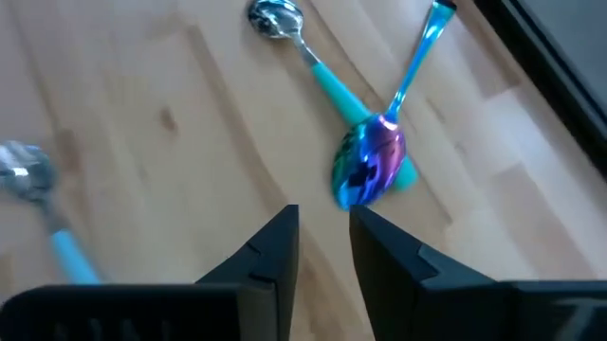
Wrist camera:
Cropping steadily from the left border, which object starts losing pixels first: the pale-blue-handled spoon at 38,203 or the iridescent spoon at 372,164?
The pale-blue-handled spoon
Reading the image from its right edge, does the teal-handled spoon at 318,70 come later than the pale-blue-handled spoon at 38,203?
No
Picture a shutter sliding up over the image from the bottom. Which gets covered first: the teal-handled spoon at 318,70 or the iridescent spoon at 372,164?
The iridescent spoon
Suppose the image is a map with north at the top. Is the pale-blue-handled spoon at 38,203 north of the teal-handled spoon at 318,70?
No
